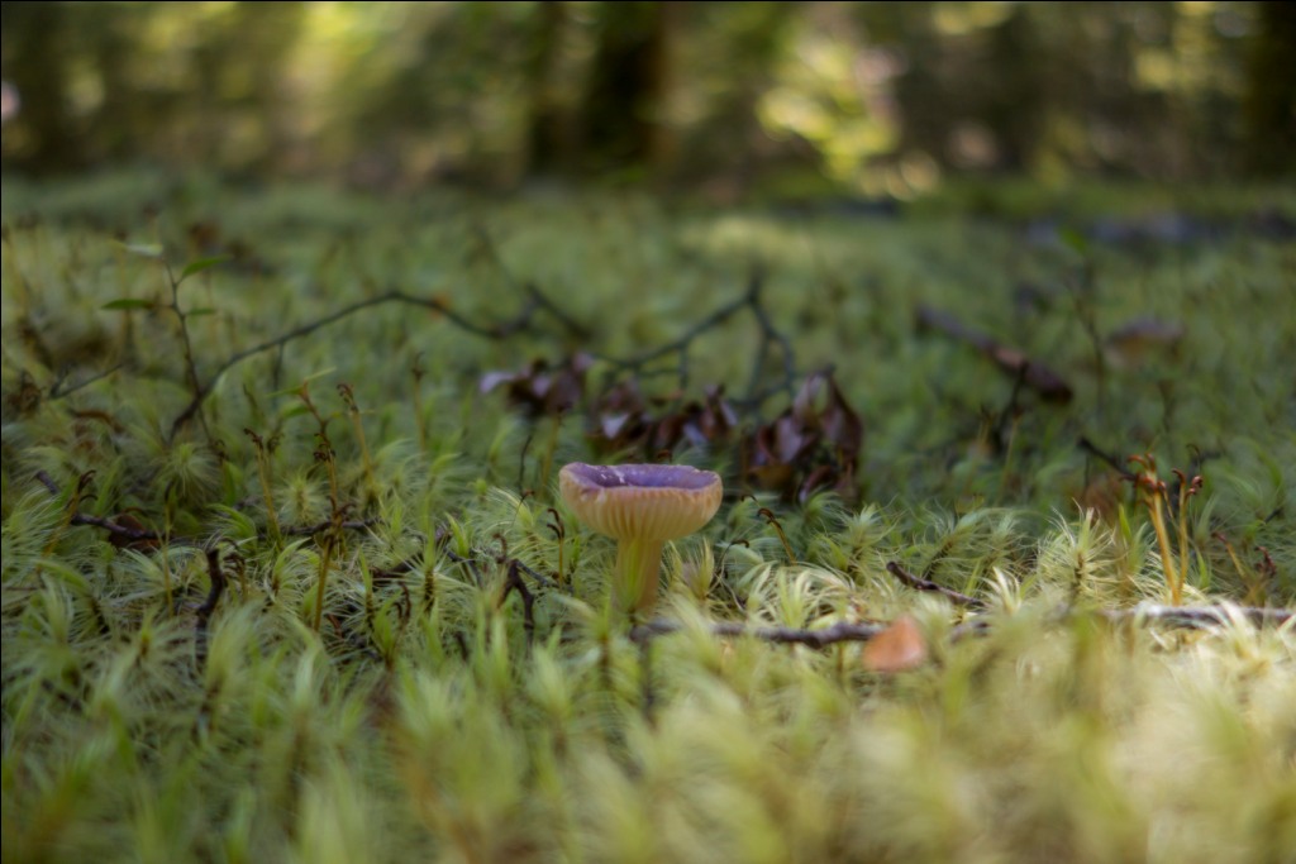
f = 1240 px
I'd like to know the width of the mushroom.
(A) 2 cm (B) 4 cm
(B) 4 cm
The length of the fallen branch at pixel 977,625 is what?
(A) 17 cm (B) 9 cm
(A) 17 cm
What is the depth value of the green plant stem at pixel 1167,550?
(A) 33 cm (B) 70 cm (C) 16 cm
(A) 33 cm
How far off is the fallen branch at pixel 977,625 from the mushroom at pixel 641,516?
(A) 1 cm (B) 5 cm (C) 2 cm (D) 9 cm
(D) 9 cm
